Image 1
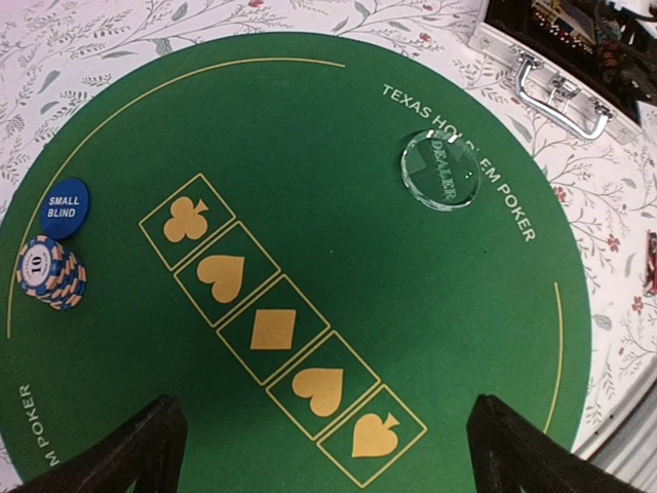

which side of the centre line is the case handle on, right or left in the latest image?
right
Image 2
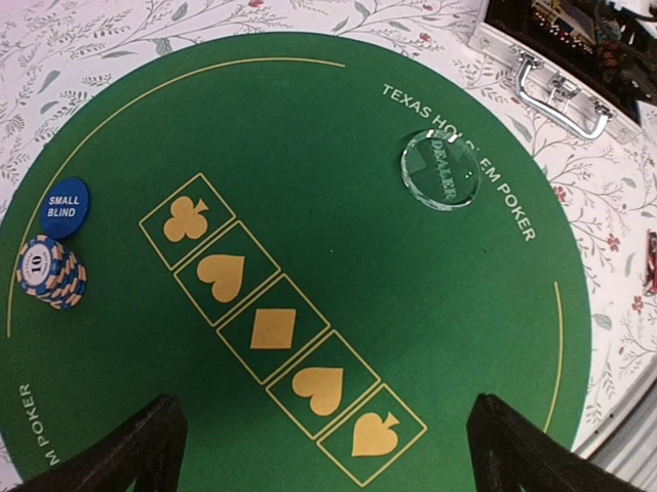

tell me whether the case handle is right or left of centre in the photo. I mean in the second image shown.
right
